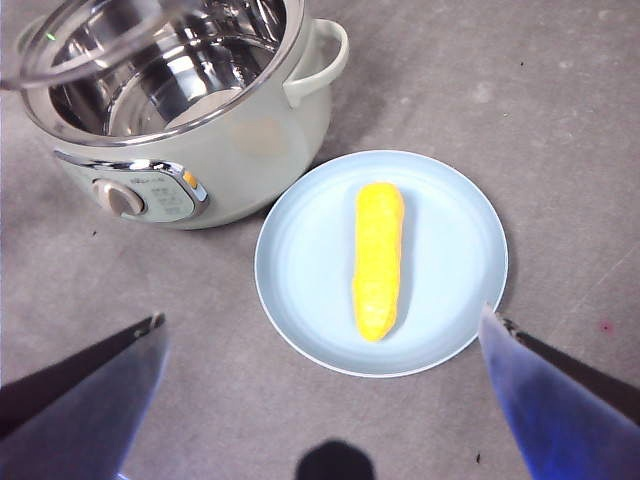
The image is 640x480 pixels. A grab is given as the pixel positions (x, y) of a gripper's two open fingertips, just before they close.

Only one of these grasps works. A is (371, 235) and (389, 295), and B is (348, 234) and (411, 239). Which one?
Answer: B

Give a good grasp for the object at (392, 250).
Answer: [[345, 264], [414, 264]]

